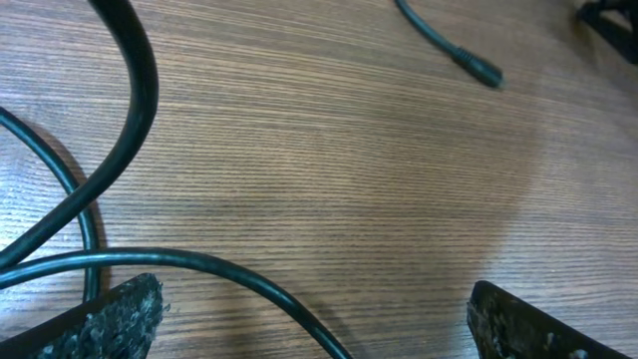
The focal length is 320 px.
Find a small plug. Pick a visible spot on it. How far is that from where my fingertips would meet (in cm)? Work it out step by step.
Where the fingertips would meet: at (316, 294), depth ≈ 9.5 cm
Small plug: at (488, 74), depth ≈ 23.4 cm
Ahead = object depth − fingertip depth = 23.4 − 9.5 = 13.9 cm
Right of the fingertips ≈ 12.4 cm
Down from the fingertips ≈ -11.1 cm
Straight-line distance = √(ahead² + right² + down²) = √(13.9² + 12.4² + (-11.1)²) = 21.7 cm
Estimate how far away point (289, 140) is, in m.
0.174
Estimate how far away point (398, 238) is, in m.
0.173
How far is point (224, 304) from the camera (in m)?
0.138
